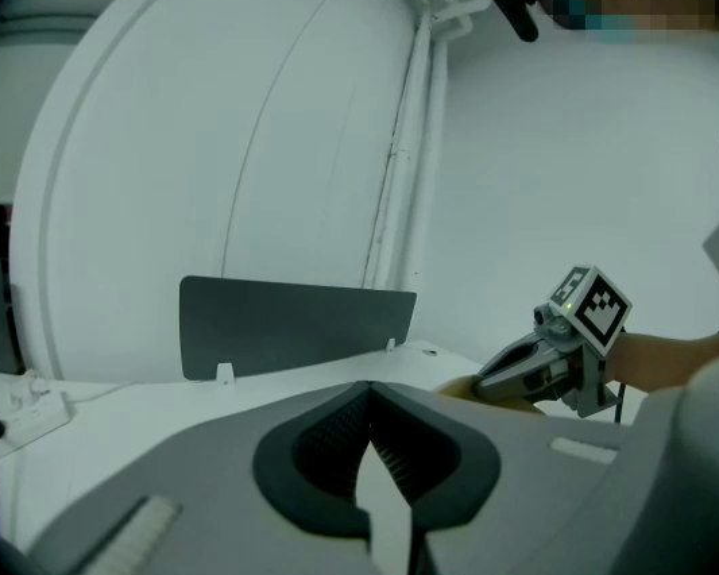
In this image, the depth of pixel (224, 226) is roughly 44 centimeters.
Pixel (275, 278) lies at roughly 56 centimeters from the camera.
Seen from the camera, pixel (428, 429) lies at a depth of 6 centimeters.
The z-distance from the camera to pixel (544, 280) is 66 centimeters.
